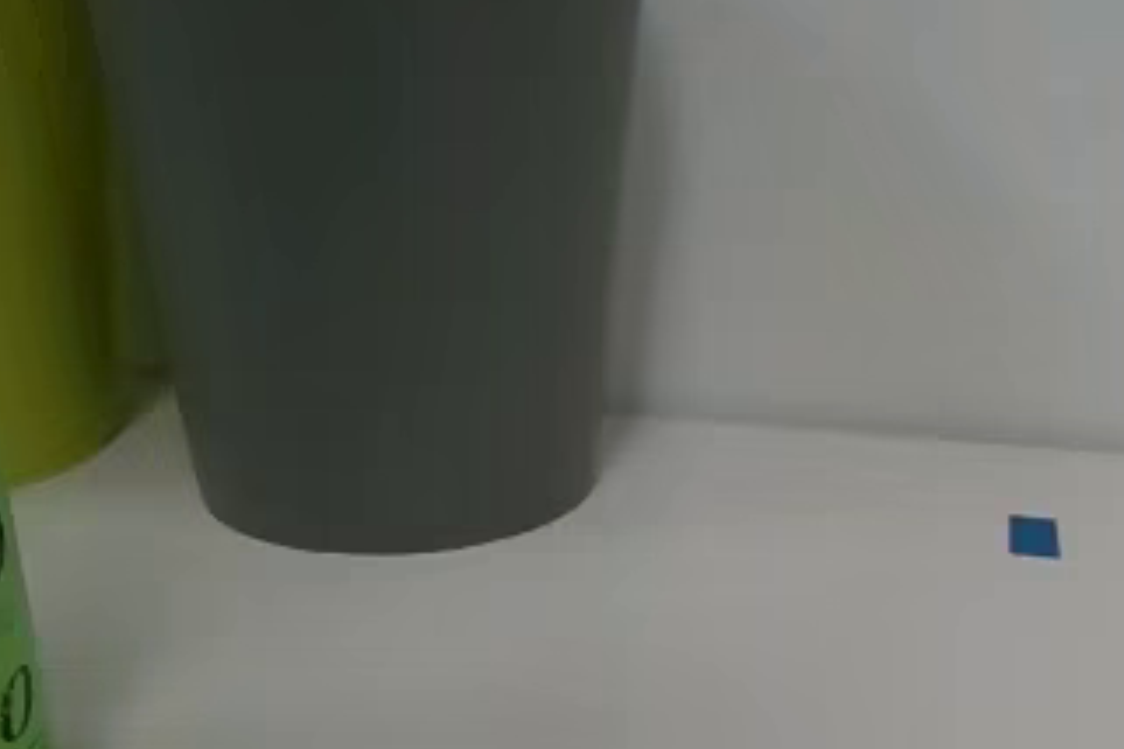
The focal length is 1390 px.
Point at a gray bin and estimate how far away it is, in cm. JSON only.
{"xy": [376, 187], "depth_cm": 43.3}
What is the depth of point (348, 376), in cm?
46.4
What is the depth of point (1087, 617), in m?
0.48
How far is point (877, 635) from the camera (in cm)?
46.2
